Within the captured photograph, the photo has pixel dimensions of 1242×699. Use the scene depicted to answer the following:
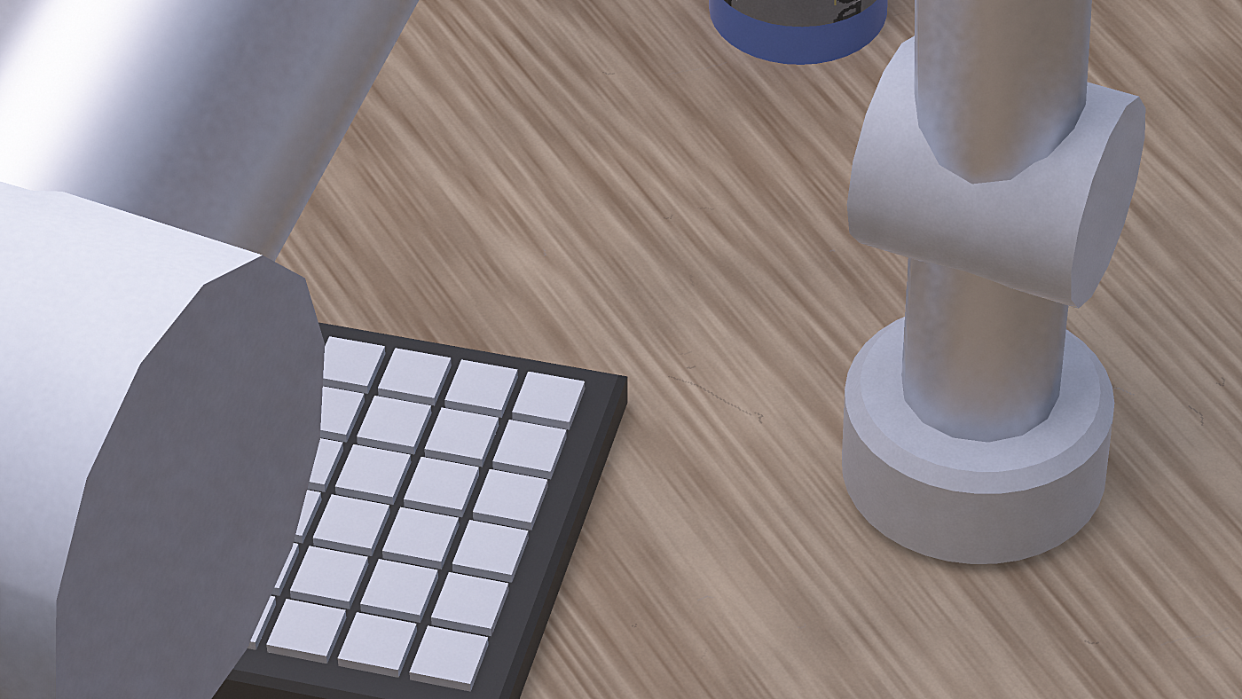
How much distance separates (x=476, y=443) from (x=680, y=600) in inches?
2.76

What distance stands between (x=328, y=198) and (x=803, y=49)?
0.153 meters

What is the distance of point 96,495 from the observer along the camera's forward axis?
347 mm

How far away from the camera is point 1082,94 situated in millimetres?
886

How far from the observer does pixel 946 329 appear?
3.057ft

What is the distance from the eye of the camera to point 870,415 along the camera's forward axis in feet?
3.156

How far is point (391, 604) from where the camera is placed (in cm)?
94.1

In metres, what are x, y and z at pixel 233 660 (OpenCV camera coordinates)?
(-0.041, 0.033, 0.390)

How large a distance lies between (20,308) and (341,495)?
621mm

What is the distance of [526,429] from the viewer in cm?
98.5

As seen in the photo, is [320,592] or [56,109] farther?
[320,592]

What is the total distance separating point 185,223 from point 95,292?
28 millimetres

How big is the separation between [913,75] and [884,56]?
22.1 cm

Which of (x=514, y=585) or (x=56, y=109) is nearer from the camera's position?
(x=56, y=109)

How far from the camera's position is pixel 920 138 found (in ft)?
2.937

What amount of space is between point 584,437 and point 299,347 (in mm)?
606

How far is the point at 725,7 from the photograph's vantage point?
1.119m

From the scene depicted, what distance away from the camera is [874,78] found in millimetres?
1113

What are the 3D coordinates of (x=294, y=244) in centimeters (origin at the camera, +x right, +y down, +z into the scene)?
(-9.5, -3.1, 106.4)

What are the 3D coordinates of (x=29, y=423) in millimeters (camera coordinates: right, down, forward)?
(-56, 7, 347)
